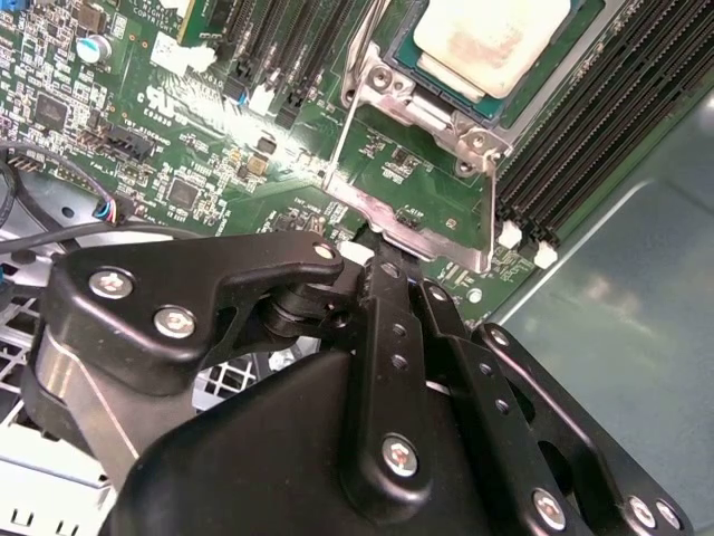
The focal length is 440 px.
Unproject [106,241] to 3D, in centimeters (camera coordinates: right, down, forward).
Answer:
(-12.8, -1.3, 22.7)

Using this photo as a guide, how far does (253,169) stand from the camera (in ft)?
0.614

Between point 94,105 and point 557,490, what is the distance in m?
0.199

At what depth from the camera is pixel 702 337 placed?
0.484ft

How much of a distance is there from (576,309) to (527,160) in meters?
0.067

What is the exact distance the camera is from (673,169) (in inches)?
6.79

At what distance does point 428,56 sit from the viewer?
0.158 metres

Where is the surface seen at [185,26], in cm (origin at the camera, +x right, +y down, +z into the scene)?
(-5.0, -7.1, 12.9)

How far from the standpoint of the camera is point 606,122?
17.6 centimetres

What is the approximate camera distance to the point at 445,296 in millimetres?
139

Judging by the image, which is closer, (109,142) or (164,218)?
(109,142)

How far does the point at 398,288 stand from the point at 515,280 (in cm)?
11.7

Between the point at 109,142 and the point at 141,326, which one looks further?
the point at 109,142

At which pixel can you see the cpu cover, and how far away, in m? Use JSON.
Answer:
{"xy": [547, 84], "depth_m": 0.168}

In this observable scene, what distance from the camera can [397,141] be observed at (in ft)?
0.598

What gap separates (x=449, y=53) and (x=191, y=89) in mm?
99

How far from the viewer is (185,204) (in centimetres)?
19.9

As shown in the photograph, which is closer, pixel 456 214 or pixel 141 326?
pixel 141 326
